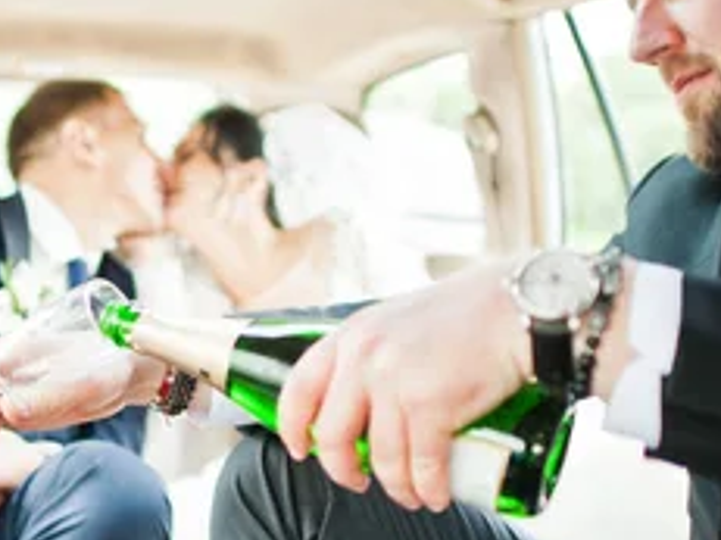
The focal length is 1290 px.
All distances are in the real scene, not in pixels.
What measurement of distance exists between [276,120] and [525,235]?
2.44ft

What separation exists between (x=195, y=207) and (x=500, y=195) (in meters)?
0.91

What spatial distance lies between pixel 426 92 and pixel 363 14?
0.45 meters

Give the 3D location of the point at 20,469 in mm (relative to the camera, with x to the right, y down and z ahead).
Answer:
(-536, 315, 1973)

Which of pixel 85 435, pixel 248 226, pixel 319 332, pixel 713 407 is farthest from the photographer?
pixel 248 226

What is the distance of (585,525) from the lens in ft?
7.87

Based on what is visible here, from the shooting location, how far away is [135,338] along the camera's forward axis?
4.44ft

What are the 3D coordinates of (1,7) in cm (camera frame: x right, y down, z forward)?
(-88, -64, 310)

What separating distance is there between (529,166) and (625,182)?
9.7 inches

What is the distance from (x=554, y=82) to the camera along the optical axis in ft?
11.2

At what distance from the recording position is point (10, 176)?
2.80 metres

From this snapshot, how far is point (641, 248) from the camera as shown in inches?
69.3

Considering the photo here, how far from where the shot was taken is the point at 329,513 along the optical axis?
1394mm

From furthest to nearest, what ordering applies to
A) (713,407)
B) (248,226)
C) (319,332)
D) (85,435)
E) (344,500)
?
(248,226) > (85,435) > (344,500) > (319,332) > (713,407)

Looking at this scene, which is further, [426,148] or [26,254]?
[426,148]

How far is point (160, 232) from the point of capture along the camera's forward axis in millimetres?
2934

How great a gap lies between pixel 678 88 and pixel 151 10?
188 cm

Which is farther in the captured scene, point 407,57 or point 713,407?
point 407,57

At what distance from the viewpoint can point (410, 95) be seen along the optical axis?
3.65 m

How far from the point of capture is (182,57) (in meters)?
3.43

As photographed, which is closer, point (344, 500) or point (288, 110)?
point (344, 500)

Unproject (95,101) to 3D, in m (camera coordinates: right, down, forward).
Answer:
(-0.59, -0.38, 2.83)

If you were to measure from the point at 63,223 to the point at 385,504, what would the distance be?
1386 mm
